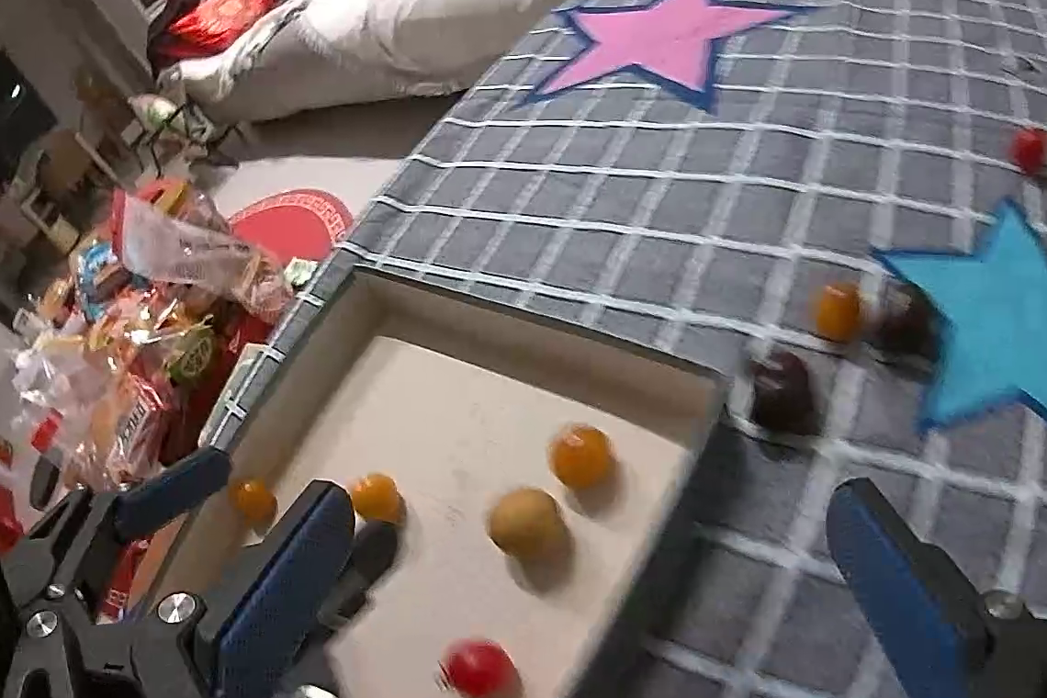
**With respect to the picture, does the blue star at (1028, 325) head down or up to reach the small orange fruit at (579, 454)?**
Down

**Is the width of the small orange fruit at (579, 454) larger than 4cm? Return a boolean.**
False

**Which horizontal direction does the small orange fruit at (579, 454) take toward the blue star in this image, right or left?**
Right

